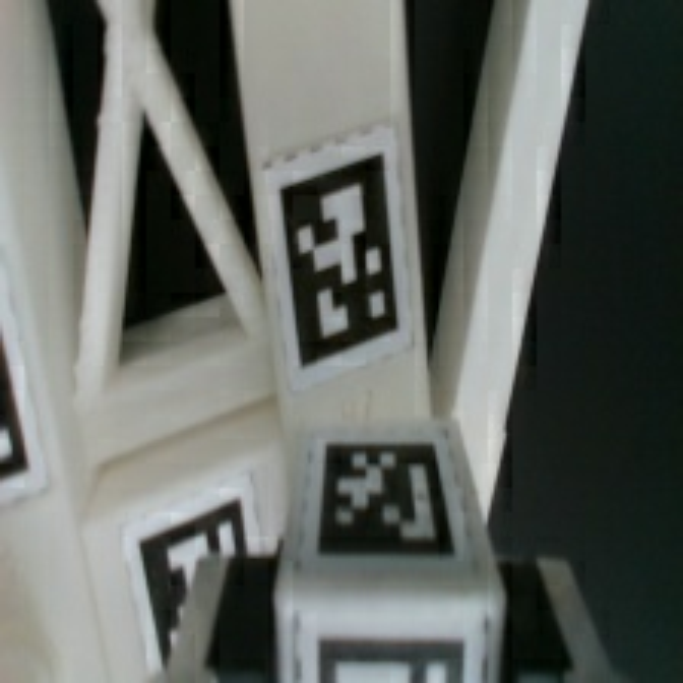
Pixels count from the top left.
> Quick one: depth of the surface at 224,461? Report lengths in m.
0.098m
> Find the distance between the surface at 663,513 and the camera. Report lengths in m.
0.230m
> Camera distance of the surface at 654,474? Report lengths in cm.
22.5cm
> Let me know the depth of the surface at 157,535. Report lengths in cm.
9.7cm
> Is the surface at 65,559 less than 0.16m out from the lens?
Yes
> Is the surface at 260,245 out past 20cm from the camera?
No
